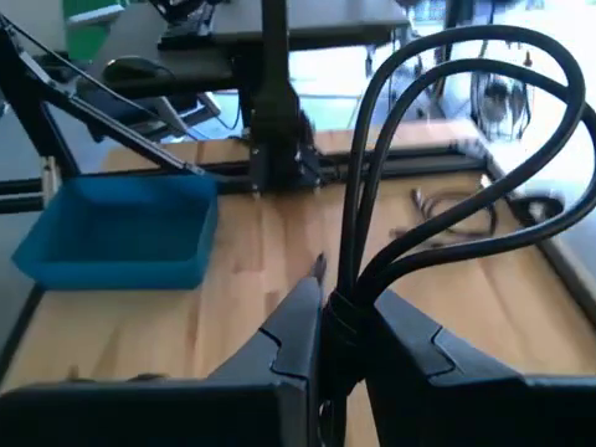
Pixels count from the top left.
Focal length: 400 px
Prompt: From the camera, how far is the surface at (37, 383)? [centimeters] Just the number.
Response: 48.7

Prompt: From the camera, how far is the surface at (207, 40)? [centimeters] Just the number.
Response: 107.4

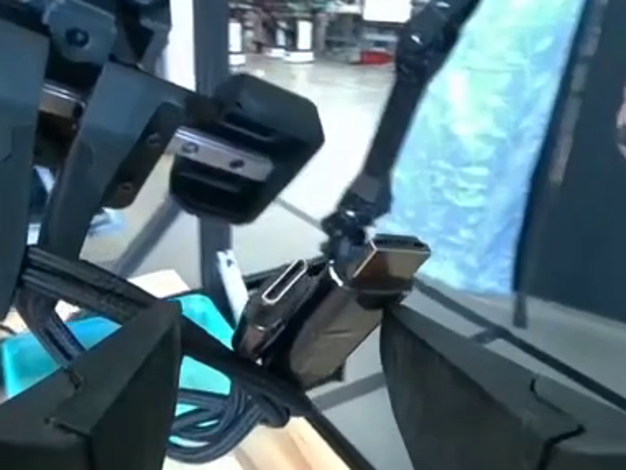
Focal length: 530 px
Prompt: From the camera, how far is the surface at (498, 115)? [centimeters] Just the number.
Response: 231.1

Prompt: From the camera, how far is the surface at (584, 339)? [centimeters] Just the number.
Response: 249.3

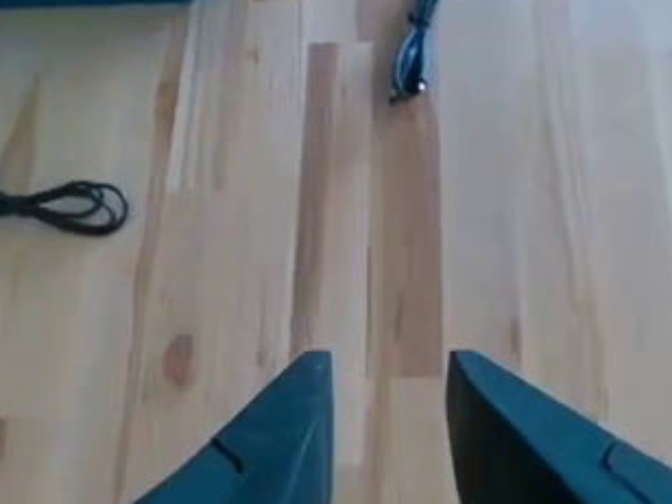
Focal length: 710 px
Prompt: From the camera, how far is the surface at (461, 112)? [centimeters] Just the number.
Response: 46.3

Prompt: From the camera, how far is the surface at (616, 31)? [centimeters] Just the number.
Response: 47.4

